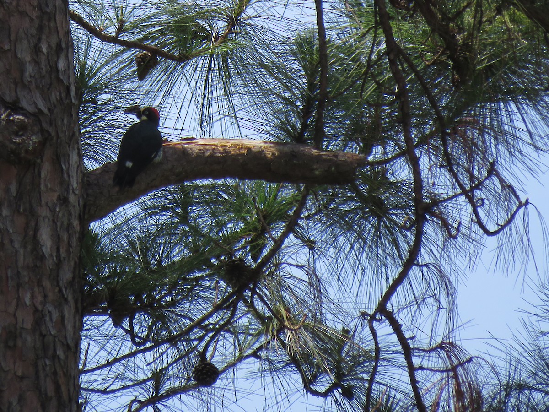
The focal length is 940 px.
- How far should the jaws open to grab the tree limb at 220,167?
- Approximately 0.3 feet.
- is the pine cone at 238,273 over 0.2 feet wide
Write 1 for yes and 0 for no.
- 1
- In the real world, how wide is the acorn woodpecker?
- Approximately 0.3 feet.
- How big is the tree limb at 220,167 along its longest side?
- My estimate is 2.2 feet.
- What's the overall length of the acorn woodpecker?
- 0.7 feet.
